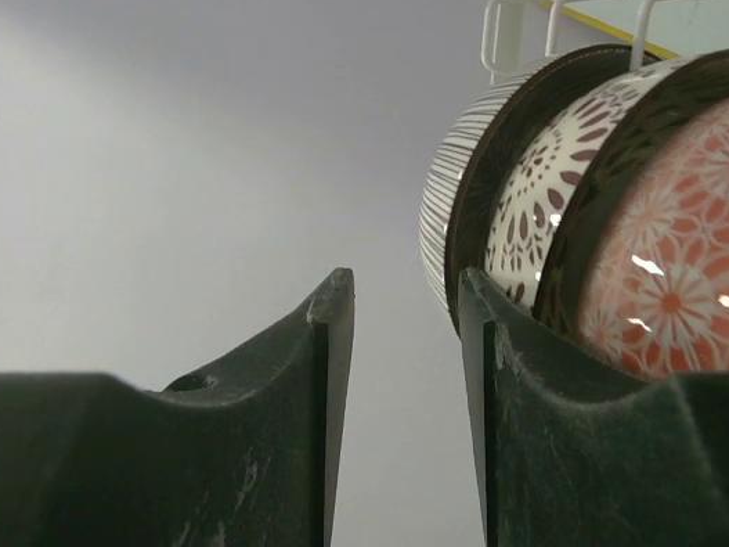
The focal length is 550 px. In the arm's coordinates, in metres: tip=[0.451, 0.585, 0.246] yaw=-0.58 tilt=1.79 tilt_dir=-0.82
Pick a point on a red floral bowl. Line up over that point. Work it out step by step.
Red floral bowl: at (706, 256)
Spot straight below the gripper: (438, 284)
Error right in the image ≈ -0.032 m, ignoring height (the point only appears right of the landing spot because of the viewpoint)
Error up in the image ≈ -0.046 m, ignoring height (the point only appears above the landing spot because of the viewpoint)
Image right, in the arm's axes = (cos(yaw), sin(yaw)) = (cos(-0.58), sin(-0.58)) = (0.836, -0.548)
Image up, in the arm's axes = (-sin(yaw), cos(yaw)) = (0.548, 0.836)
Move = error right × image right + error up × image up = -0.032 × (0.836, -0.548) + (-0.046) × (0.548, 0.836) = (-0.052, -0.021) m
Goal = tip + move = (0.451, 0.585) + (-0.052, -0.021) = (0.399, 0.564) m
Distance to move = √((-0.052)² + (-0.021)²) = 0.056 m
Already lined up (within 0.02 m)? 0.056 ≥ 0.02, so no
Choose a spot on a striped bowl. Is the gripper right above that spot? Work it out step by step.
Striped bowl: at (446, 208)
Spot straight below the gripper: (438, 284)
Error right in the image ≈ 0.013 m
Error up in the image ≈ -0.015 m, ignoring height (the point only appears above the landing spot because of the viewpoint)
Image right, in the arm's axes = (cos(yaw), sin(yaw)) = (cos(-0.58), sin(-0.58)) = (0.836, -0.548)
Image up, in the arm's axes = (-sin(yaw), cos(yaw)) = (0.548, 0.836)
Move = error right × image right + error up × image up = 0.013 × (0.836, -0.548) + (-0.015) × (0.548, 0.836) = (0.003, -0.020) m
Goal = tip + move = (0.451, 0.585) + (0.003, -0.020) = (0.454, 0.565) m
Distance to move = √(0.003² + (-0.020)²) = 0.02022 m
Lined up (within 0.02 m)? 0.02022 ≥ 0.02, so no
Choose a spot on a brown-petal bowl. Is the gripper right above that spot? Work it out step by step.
Brown-petal bowl: at (554, 201)
Spot straight below the gripper: (438, 284)
Error right in the image ≈ -0.006 m, ignoring height (the point only appears right of the landing spot because of the viewpoint)
Error up in the image ≈ -0.036 m, ignoring height (the point only appears above the landing spot because of the viewpoint)
Image right, in the arm's axes = (cos(yaw), sin(yaw)) = (cos(-0.58), sin(-0.58)) = (0.836, -0.548)
Image up, in the arm's axes = (-sin(yaw), cos(yaw)) = (0.548, 0.836)
Move = error right × image right + error up × image up = -0.006 × (0.836, -0.548) + (-0.036) × (0.548, 0.836) = (-0.025, -0.027) m
Goal = tip + move = (0.451, 0.585) + (-0.025, -0.027) = (0.426, 0.558) m
Distance to move = √((-0.025)² + (-0.027)²) = 0.037 m
Lined up (within 0.02 m)? 0.037 ≥ 0.02, so no
